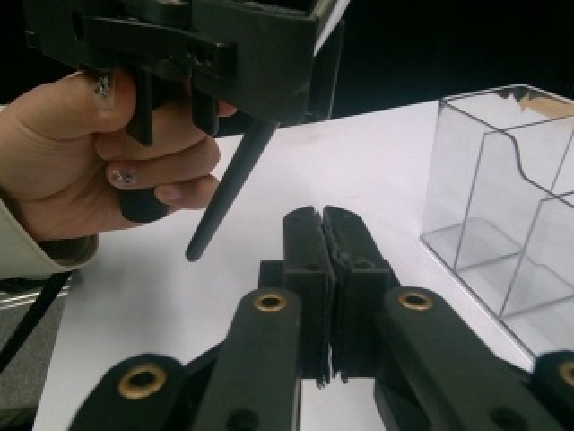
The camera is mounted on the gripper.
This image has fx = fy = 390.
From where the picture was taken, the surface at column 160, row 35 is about 10.5 cm away.
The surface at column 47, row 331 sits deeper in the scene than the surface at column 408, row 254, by 80.1 cm.
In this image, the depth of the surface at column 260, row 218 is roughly 31.7 cm.
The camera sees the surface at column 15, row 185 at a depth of 17.8 cm.
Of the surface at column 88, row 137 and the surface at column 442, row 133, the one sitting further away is the surface at column 442, row 133.
